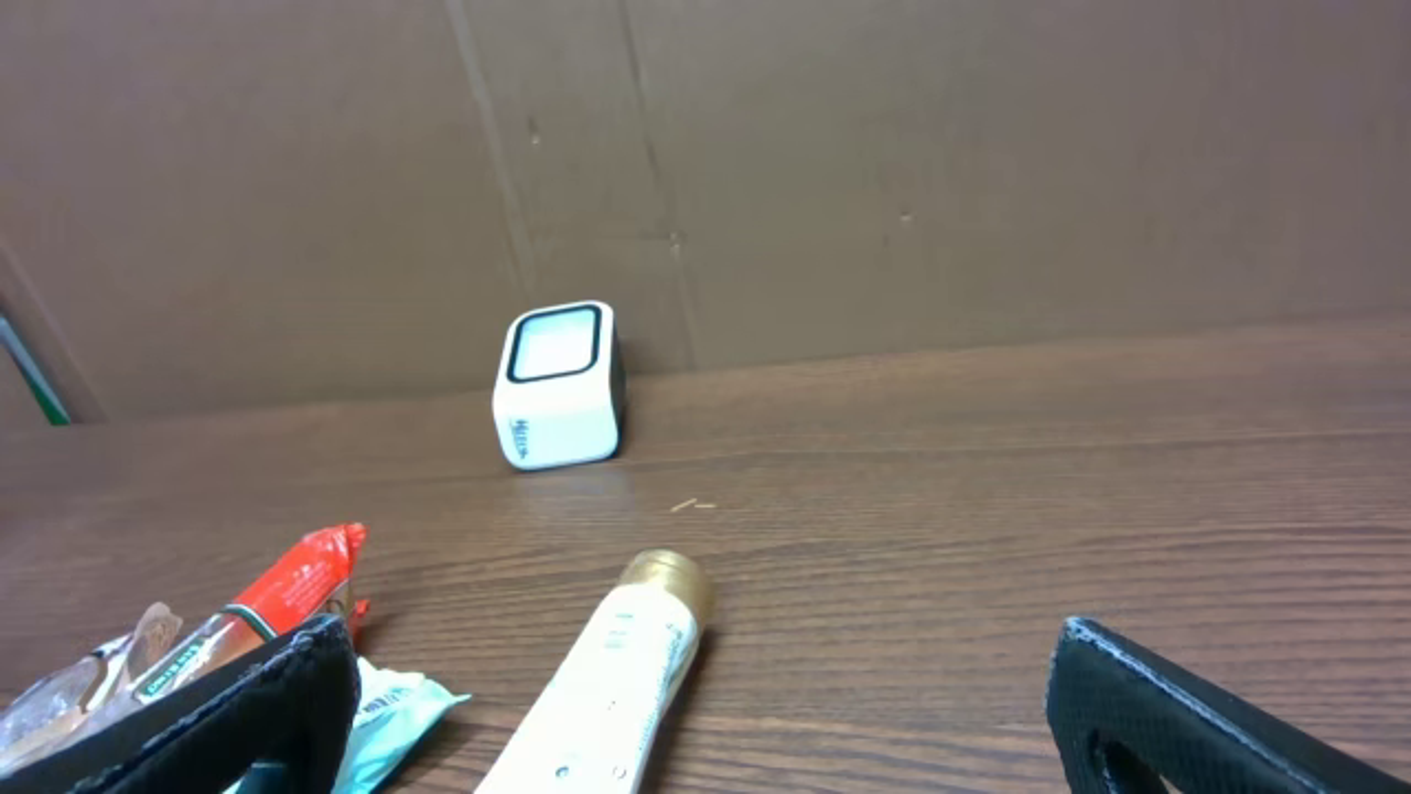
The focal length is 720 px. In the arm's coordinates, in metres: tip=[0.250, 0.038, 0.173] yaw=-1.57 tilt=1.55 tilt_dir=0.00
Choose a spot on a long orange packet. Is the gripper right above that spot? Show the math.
Long orange packet: pixel (298, 585)
Going straight down, the gripper lands: below the image
Error right in the image ≈ -0.230 m
Error up in the image ≈ 0.208 m
Image right, in the arm's axes = (cos(yaw), sin(yaw)) = (cos(-1.57), sin(-1.57)) = (0.001, -1.000)
Image up, in the arm's axes = (-sin(yaw), cos(yaw)) = (1.000, 0.001)
Move = error right * image right + error up * image up = -0.230 * (0.001, -1.000) + 0.208 * (1.000, 0.001) = (0.208, 0.230) m
Goal = tip + move = (0.250, 0.038) + (0.208, 0.230) = (0.458, 0.268) m
Length of the move = sqrt(0.208^2 + 0.230^2) = 0.310 m
Lined up (within 0.02 m)? 0.310 >= 0.02, so no
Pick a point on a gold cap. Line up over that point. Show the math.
Gold cap: pixel (671, 578)
Going straight down, the gripper lands: below the image
Error right in the image ≈ -0.041 m
Error up in the image ≈ 0.191 m
Image right, in the arm's axes = (cos(yaw), sin(yaw)) = (cos(-1.57), sin(-1.57)) = (0.001, -1.000)
Image up, in the arm's axes = (-sin(yaw), cos(yaw)) = (1.000, 0.001)
Move = error right * image right + error up * image up = -0.041 * (0.001, -1.000) + 0.191 * (1.000, 0.001) = (0.191, 0.041) m
Goal = tip + move = (0.250, 0.038) + (0.191, 0.041) = (0.441, 0.079) m
Length of the move = sqrt(0.191^2 + 0.041^2) = 0.195 m
Lined up already (within 0.02 m)? 0.195 >= 0.02, so no
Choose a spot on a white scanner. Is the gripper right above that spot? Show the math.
White scanner: pixel (558, 387)
Going straight down, the gripper lands: below the image
Error right in the image ≈ -0.130 m
Error up in the image ≈ 0.401 m
Image right, in the arm's axes = (cos(yaw), sin(yaw)) = (cos(-1.57), sin(-1.57)) = (0.001, -1.000)
Image up, in the arm's axes = (-sin(yaw), cos(yaw)) = (1.000, 0.001)
Move = error right * image right + error up * image up = -0.130 * (0.001, -1.000) + 0.401 * (1.000, 0.001) = (0.401, 0.130) m
Goal = tip + move = (0.250, 0.038) + (0.401, 0.130) = (0.651, 0.168) m
Length of the move = sqrt(0.401^2 + 0.130^2) = 0.422 m
Lined up (within 0.02 m)? 0.422 >= 0.02, so no
